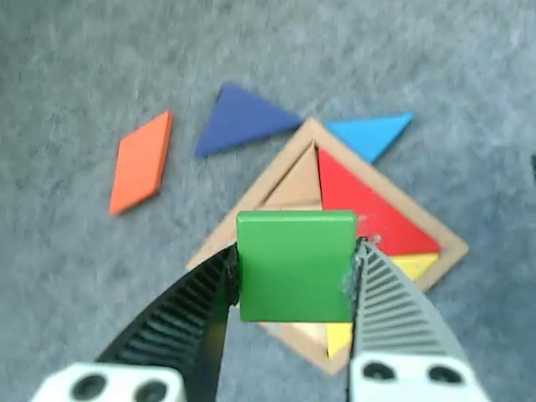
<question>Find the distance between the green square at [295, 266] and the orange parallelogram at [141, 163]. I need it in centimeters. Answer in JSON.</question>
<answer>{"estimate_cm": 13}</answer>
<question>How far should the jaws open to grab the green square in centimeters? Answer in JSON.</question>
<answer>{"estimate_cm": 4}</answer>
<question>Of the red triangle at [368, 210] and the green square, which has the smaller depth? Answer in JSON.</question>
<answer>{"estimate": "green square"}</answer>
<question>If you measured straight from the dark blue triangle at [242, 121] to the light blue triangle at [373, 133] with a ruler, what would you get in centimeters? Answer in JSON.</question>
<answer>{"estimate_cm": 7}</answer>
